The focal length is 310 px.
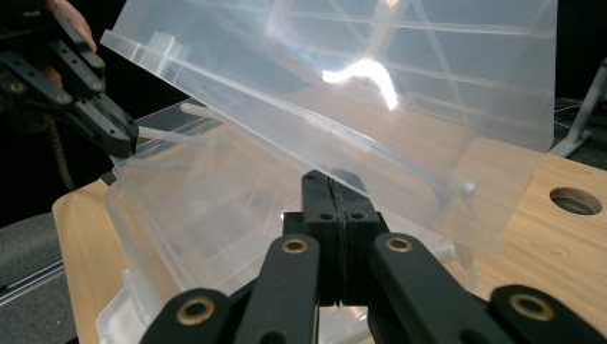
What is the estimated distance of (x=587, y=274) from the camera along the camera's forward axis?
0.300 meters

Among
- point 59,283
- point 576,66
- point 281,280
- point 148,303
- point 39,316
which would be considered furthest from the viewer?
point 576,66

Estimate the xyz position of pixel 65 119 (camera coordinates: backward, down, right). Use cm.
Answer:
(-19.8, -3.4, -15.2)

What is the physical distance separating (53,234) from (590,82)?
9.349ft

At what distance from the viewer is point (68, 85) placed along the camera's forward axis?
0.728 feet

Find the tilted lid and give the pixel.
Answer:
[394, 86]

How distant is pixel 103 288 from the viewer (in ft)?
1.158

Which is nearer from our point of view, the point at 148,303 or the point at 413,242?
the point at 413,242

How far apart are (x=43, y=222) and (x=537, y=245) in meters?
1.886

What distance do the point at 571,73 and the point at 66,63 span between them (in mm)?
2296

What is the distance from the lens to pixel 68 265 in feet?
1.270

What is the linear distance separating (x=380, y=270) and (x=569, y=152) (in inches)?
71.46

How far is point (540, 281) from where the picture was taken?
0.981 ft

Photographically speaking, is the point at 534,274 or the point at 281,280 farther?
the point at 534,274

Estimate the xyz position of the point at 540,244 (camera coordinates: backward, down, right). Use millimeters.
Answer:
(-332, 77, 257)

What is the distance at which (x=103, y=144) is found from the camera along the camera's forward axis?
7.94 inches

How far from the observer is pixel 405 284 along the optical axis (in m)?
0.058

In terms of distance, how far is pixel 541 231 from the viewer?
1.132 ft
